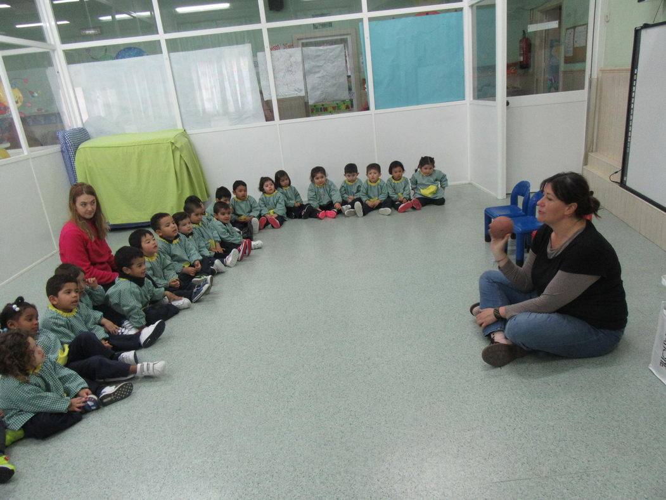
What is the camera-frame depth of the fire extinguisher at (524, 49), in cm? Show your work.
Edges: (524, 29), (524, 69)
Actual span parallel to the image plane ≈ 38.6 cm
Span in the image = 69 - 29 = 40 px
Focal length ≈ 480 px
Distance from the camera = focal length × actual span / span in the image = 480 × 38.6 / 40 = 463.2 cm
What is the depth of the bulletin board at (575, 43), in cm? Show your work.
Edges: (576, 25), (575, 63)
Actual span parallel to the image plane ≈ 35.4 cm
Span in the image = √((576 - 575)² + (63 - 25)²) = 38 px
Distance from the camera = focal length × actual span / span in the image = 480 × 35.4 / 38 = 447.2 cm
